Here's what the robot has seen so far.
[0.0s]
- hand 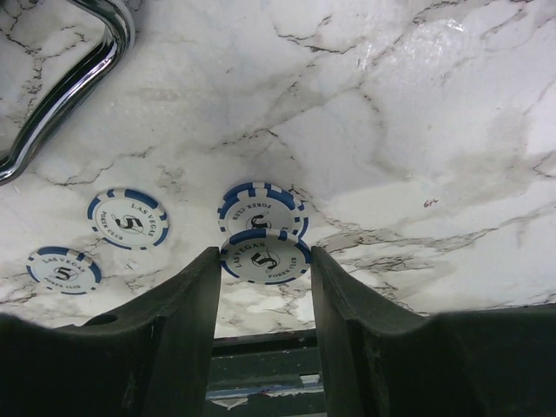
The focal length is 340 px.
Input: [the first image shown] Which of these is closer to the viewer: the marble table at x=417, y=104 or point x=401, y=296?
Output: The marble table at x=417, y=104.
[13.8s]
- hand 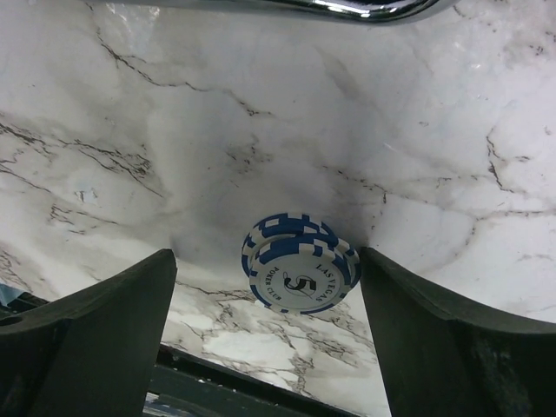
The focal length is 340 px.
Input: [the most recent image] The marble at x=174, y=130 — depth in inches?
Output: 4.6 in.
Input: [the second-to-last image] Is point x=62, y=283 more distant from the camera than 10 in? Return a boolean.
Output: False
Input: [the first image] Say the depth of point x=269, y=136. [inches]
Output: 5.9 in.
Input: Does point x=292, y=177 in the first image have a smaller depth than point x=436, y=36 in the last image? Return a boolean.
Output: False
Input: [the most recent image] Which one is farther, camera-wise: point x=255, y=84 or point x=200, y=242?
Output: Point x=200, y=242.
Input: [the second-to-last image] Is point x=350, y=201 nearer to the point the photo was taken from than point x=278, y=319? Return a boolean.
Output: True
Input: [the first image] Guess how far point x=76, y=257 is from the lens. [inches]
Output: 7.5 in.
